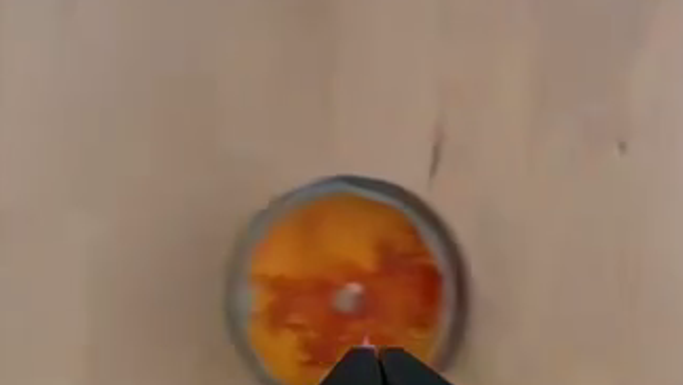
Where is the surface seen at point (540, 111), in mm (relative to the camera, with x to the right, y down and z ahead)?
(91, -37, 326)

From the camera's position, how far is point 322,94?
31.0 centimetres

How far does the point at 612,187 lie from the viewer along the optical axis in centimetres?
32.8

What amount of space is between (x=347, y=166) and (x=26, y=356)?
0.523 feet

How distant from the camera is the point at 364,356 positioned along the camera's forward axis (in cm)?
10.0

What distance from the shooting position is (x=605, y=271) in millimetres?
322

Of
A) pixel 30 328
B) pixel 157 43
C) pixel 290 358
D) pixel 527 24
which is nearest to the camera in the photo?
pixel 290 358

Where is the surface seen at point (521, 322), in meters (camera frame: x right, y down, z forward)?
(0.082, 0.060, 0.312)

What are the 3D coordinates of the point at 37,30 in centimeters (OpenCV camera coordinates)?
(-13.0, -6.9, 29.2)

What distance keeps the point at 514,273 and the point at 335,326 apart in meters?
0.128

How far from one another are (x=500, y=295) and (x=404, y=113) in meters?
0.093

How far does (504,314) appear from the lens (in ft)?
1.021

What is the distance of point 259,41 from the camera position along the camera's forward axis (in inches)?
12.12

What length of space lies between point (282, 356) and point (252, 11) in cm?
16.5

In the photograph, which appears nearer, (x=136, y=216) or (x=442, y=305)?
(x=442, y=305)

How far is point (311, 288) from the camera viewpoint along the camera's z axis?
21.5 centimetres

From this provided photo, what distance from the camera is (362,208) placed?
22.0 centimetres

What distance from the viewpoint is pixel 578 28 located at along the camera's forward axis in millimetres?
335

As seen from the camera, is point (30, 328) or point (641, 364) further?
point (641, 364)

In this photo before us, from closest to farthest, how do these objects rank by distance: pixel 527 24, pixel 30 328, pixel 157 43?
pixel 30 328 → pixel 157 43 → pixel 527 24

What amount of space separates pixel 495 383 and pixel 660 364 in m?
0.082

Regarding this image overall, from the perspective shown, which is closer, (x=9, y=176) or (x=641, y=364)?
(x=9, y=176)
